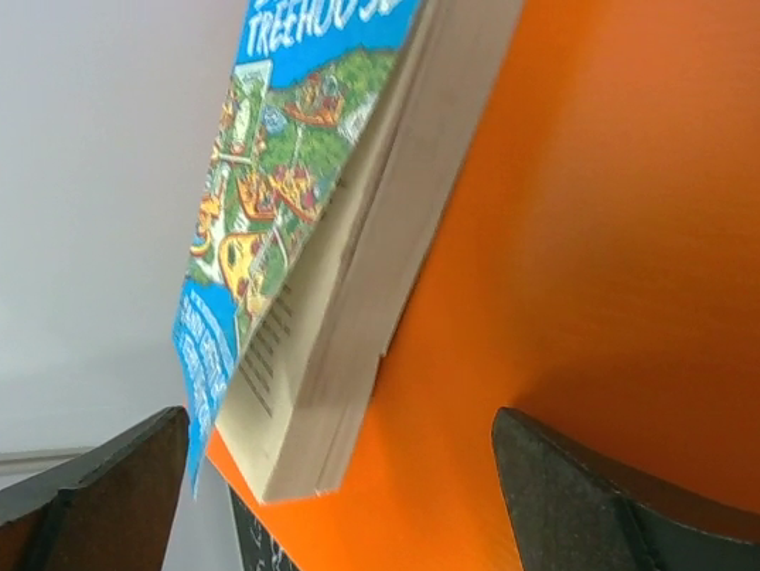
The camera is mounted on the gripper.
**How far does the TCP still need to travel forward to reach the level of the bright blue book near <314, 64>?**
approx. 11 centimetres

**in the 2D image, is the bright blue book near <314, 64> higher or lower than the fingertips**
higher

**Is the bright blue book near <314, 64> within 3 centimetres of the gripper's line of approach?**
nope

